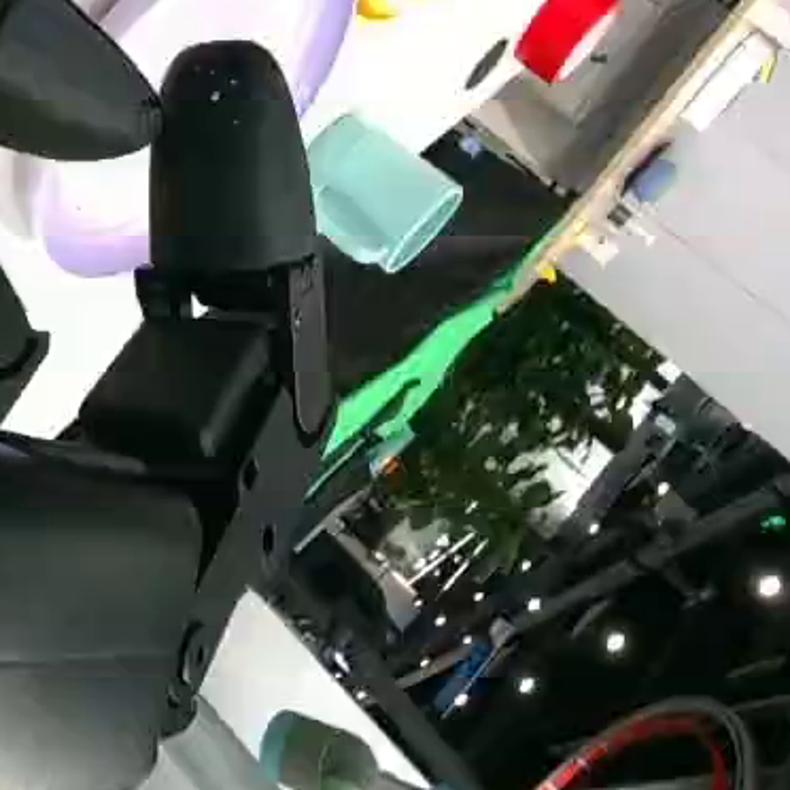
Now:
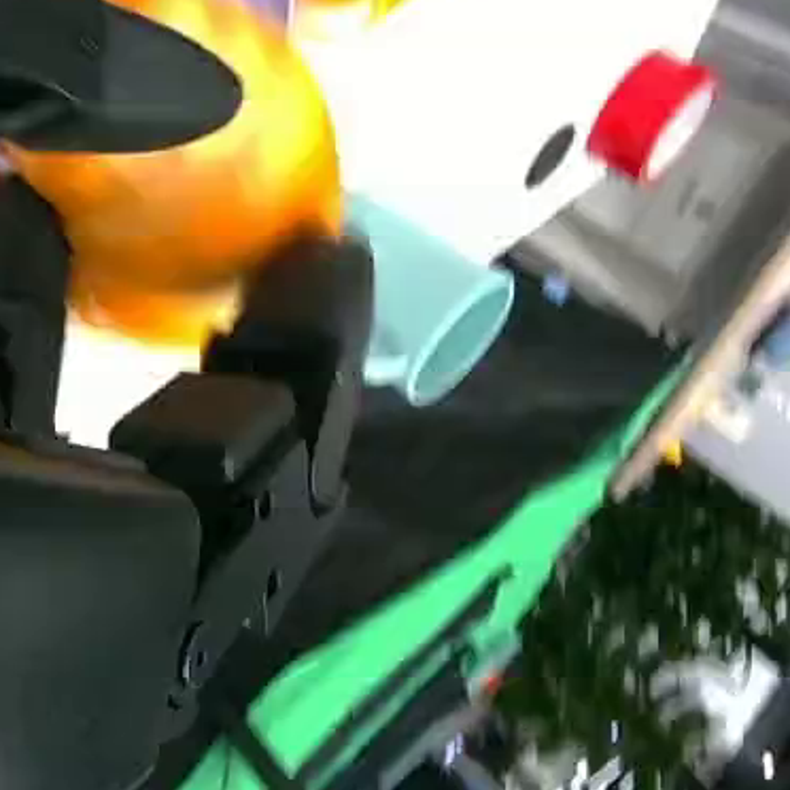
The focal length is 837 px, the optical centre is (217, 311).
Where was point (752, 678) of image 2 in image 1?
[591, 457]
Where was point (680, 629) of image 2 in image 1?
[537, 420]
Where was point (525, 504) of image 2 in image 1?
[436, 329]
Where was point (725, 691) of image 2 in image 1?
[568, 468]
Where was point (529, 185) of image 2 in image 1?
[468, 88]
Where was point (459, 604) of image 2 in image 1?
[378, 406]
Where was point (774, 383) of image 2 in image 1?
[640, 213]
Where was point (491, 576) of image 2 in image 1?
[404, 384]
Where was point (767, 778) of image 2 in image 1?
[591, 535]
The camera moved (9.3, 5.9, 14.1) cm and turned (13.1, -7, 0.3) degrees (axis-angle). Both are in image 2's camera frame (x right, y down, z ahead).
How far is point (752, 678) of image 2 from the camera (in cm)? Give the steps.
Match in image 1: (591, 457)
Lens distortion: too large to triangulate
Depth ≈ 370.3 cm
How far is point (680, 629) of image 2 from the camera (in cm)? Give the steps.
Match in image 1: (537, 420)
Lens distortion: small
Corrected for the turn = (537, 420) rotated by (-13.1, 7, -0.3) degrees = (686, 635)
Shift in x = 686 − 680 = 6 px, too small to triangulate
Depth ≈ 356.9 cm
